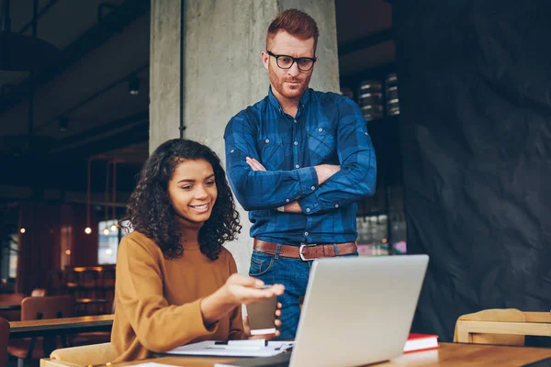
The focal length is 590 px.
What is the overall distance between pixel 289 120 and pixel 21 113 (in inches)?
331

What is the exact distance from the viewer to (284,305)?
6.49ft

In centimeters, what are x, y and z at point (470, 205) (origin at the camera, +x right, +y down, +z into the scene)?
(108, 12, 327)

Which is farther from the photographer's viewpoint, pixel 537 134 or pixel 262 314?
pixel 537 134

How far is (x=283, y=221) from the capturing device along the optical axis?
2.18 meters

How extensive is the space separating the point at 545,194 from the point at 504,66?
72cm

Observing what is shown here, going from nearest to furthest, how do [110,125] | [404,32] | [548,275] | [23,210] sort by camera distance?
[548,275] → [404,32] → [110,125] → [23,210]

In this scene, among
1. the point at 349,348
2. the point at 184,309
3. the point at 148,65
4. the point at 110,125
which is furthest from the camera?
the point at 110,125

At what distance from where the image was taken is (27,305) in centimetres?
504

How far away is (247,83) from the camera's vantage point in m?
3.40

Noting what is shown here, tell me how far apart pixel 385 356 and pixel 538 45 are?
2390 millimetres

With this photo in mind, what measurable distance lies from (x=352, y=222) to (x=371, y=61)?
5.01 meters

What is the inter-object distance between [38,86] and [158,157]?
7.17 metres

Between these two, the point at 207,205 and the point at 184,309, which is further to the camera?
the point at 207,205

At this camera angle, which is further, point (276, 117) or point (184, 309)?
point (276, 117)

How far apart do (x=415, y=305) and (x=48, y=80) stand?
24.9ft

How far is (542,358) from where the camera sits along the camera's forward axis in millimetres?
1252

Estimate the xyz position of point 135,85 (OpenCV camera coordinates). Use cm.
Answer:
(-184, -129, 776)

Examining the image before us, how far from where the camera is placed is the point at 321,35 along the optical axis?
3.52 m

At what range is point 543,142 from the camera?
2982mm

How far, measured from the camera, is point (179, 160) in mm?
1726

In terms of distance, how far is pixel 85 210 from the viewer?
16609mm

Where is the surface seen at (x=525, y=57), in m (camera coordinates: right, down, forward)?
(1.30, -0.66, 3.07)
